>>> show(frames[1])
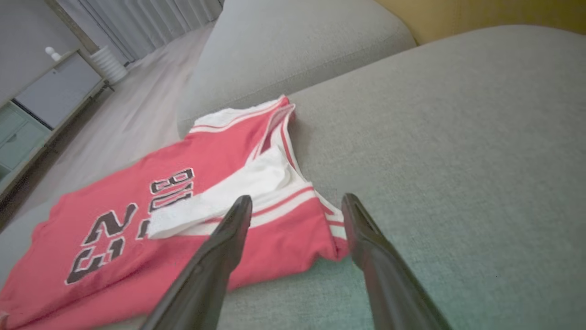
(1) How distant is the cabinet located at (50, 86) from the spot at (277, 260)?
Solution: 279.2 cm
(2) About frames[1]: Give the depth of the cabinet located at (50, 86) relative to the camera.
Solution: 181.5 cm
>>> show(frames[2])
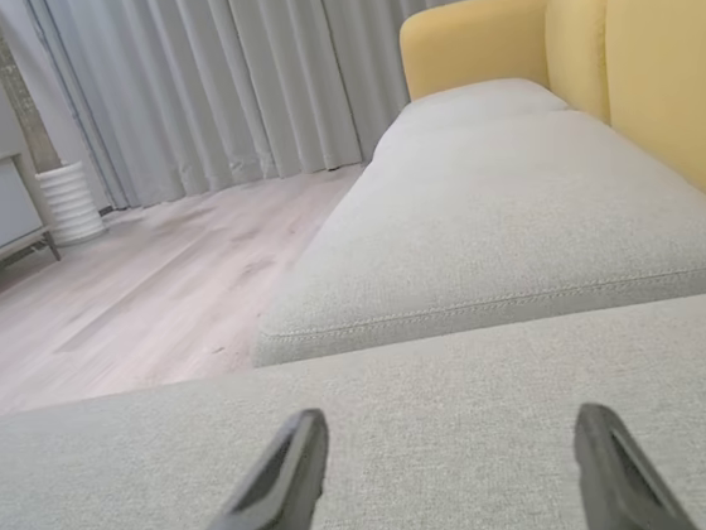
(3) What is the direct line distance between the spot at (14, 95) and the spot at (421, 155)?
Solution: 280.1 cm
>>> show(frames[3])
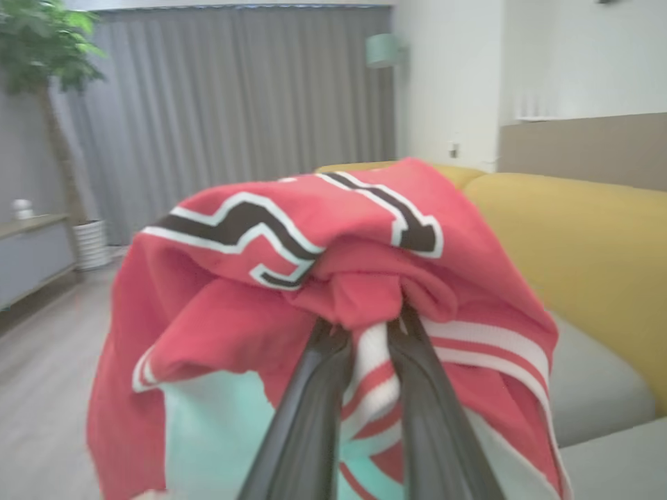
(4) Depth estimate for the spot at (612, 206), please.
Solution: 80.8 cm
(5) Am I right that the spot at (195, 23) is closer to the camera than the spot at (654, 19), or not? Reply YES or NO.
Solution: NO
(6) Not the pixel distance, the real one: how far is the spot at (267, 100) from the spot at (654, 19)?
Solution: 296.9 cm
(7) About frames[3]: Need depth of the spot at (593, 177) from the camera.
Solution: 114.6 cm
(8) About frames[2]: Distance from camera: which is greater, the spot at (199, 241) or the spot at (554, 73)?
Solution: The spot at (199, 241)
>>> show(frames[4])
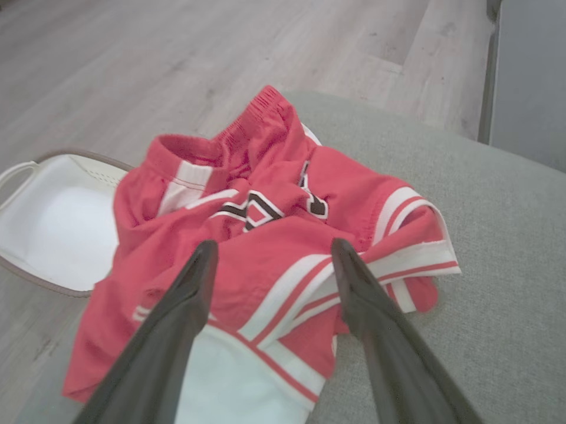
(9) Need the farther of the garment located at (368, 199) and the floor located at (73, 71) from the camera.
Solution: The floor
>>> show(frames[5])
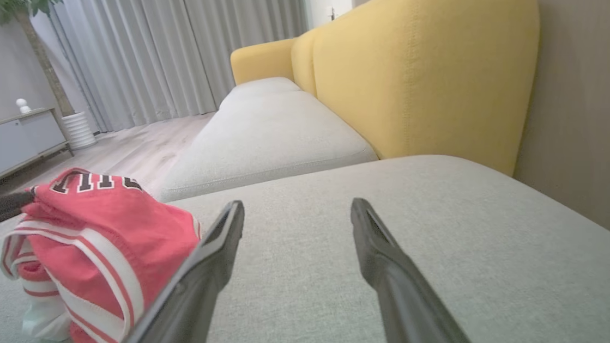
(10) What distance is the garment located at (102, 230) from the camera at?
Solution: 19.4 cm
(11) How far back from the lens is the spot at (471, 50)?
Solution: 53.0 cm
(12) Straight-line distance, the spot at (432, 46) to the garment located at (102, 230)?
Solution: 59.2 cm
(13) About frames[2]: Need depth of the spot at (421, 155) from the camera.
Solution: 124.0 cm
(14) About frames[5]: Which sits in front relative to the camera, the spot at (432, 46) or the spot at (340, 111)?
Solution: The spot at (432, 46)
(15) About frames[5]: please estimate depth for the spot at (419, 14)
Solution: 52.6 cm
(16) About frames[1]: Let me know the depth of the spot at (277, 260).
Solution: 15.4 cm
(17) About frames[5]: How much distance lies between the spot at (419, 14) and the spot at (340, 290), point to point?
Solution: 53.1 cm
